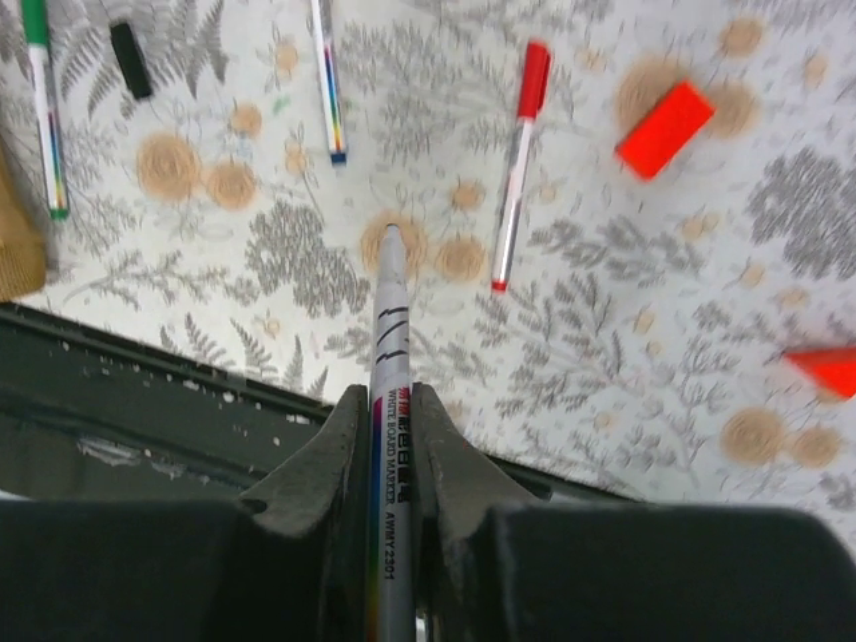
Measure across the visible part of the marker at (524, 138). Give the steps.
Actual span: about 14.0 cm
Endpoints: (500, 291), (540, 43)
Span in pixels = sqrt((540 - 500)^2 + (291 - 43)^2) = 251 px
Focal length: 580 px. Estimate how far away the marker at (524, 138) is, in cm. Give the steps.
Distance from the camera = focal length * actual span / span in pixels = 580 * 14.0 / 251 = 32.4 cm
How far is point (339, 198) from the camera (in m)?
0.352
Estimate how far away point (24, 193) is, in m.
0.361
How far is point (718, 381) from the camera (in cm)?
36.3
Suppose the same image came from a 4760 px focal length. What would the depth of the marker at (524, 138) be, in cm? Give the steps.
Distance from the camera = focal length * actual span / span in pixels = 4760 * 14.0 / 251 = 265.5 cm
